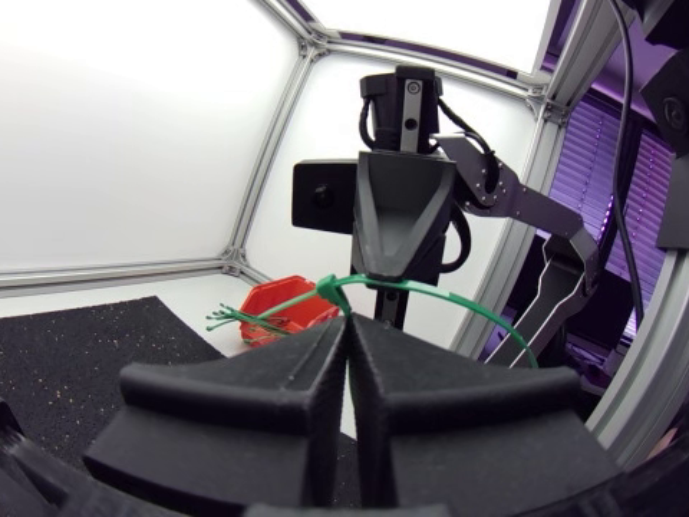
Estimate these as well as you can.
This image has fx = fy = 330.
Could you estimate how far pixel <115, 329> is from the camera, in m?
0.464 metres

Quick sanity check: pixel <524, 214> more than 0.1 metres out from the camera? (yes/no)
Yes

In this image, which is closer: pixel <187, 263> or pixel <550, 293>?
Pixel <550, 293>

